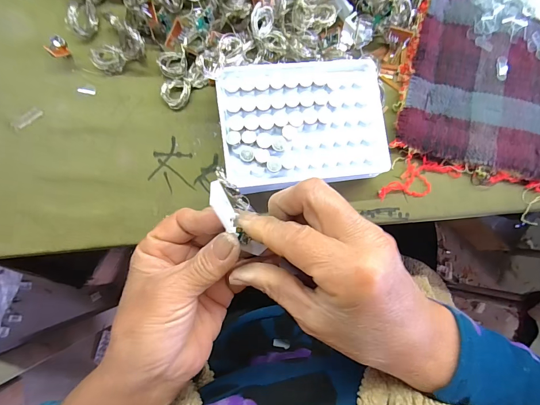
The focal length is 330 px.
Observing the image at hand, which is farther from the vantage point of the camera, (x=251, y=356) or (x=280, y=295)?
(x=251, y=356)

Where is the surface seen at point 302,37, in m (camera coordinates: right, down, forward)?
(0.027, -0.134, 0.269)

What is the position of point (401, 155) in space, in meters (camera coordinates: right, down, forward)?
(0.120, -0.043, 0.293)

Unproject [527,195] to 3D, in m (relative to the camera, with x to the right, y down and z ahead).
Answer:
(0.243, -0.007, 0.298)

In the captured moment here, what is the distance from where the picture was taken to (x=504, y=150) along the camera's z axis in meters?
0.287

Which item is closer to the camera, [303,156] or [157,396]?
[157,396]

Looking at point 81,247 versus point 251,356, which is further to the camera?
point 251,356

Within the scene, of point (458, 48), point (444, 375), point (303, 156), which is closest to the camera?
point (444, 375)

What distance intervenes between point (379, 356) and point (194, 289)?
0.112 metres

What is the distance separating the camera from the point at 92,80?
0.280m

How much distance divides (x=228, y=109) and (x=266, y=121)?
30 millimetres

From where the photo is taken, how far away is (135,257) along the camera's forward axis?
226 millimetres

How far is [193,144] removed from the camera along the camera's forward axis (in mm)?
282

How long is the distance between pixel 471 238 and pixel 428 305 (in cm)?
98.6

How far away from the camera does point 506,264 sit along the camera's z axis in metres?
1.069

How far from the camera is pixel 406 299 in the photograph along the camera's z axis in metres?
0.171

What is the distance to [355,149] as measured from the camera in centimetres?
26.3

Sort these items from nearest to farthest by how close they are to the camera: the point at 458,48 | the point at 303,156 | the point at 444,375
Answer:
the point at 444,375, the point at 303,156, the point at 458,48

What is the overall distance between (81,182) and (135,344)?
0.480 ft

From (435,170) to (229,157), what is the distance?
0.186m

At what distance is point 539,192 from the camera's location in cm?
29.6

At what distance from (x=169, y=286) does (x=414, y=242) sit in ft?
1.369

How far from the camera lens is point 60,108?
276 millimetres
